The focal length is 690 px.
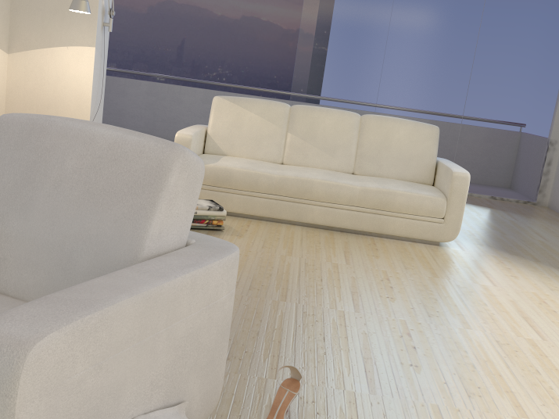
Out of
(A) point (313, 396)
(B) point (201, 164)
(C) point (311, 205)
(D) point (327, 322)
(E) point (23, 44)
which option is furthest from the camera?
(E) point (23, 44)

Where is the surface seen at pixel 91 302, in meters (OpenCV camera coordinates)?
(-0.36, 0.18, 1.31)

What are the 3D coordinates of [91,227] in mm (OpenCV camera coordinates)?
(-475, 46, 1734)

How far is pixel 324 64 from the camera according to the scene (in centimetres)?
802

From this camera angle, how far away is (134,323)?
1.41 meters

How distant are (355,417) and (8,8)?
4621 mm

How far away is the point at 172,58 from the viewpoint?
12962mm

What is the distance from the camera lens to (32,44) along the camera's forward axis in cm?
555

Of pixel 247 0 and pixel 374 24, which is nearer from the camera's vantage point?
pixel 374 24

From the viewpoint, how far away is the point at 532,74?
792 cm

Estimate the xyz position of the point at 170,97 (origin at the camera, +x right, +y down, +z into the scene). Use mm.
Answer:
(-1451, -1495, 9260)

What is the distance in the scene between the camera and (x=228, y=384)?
92.9 inches

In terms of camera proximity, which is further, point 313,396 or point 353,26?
point 353,26

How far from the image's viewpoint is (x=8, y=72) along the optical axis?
18.4ft

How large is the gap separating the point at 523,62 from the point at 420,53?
1153 mm

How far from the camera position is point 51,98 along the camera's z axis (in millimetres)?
5618

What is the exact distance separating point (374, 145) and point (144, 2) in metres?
8.14

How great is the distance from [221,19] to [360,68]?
6.12 m

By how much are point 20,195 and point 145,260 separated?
41 centimetres

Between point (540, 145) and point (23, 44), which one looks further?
point (540, 145)

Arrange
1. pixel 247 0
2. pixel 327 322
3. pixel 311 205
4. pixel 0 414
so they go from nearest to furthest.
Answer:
pixel 0 414 < pixel 327 322 < pixel 311 205 < pixel 247 0

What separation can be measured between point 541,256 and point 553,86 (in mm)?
3365

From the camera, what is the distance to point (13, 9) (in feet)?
18.1
